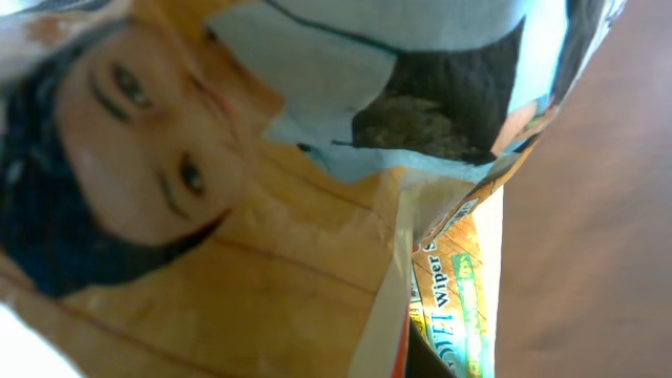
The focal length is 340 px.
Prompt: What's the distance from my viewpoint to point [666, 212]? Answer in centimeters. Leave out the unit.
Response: 11.6

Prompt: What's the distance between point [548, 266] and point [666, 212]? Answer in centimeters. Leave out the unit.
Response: 4.8

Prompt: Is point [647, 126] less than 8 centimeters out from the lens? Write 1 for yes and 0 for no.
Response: 0

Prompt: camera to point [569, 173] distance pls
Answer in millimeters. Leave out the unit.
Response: 124

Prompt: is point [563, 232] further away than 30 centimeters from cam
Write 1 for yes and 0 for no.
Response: 0

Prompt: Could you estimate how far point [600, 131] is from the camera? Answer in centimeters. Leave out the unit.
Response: 11.1

